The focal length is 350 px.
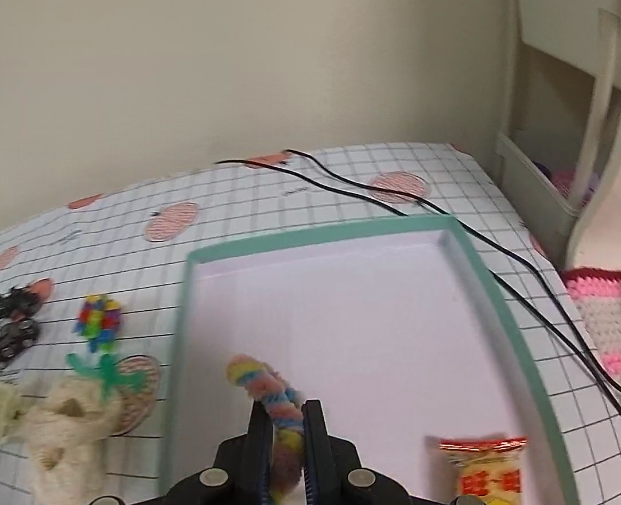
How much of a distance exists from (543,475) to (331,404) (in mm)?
149

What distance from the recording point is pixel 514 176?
0.471m

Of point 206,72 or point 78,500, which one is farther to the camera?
point 206,72

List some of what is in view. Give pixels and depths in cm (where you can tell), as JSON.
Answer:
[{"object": "rainbow pipe-cleaner twist", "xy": [269, 388], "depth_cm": 10.9}, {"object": "black cable", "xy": [505, 255]}, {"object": "green stem", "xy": [108, 373], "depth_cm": 22.4}, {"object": "snack packet", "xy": [482, 469], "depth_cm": 14.5}, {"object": "cream fluffy plush", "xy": [65, 435], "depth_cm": 15.5}]

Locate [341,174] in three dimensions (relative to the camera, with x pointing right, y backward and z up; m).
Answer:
(0.038, -0.421, 0.094)

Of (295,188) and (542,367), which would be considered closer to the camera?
(542,367)

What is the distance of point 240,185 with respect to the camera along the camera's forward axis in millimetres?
428

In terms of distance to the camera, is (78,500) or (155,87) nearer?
(78,500)

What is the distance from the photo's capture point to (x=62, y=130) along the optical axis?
17.43 inches

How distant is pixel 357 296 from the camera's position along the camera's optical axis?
27.3cm

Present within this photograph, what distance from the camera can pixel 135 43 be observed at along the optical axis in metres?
0.386

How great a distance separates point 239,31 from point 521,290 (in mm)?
444

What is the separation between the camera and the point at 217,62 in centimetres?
42.6

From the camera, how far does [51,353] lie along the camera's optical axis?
0.261m

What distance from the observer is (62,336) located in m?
0.276

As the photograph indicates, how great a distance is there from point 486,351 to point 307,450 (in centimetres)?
19.1

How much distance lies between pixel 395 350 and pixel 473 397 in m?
0.065

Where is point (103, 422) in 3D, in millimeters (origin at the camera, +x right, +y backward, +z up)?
(-136, -183, -107)
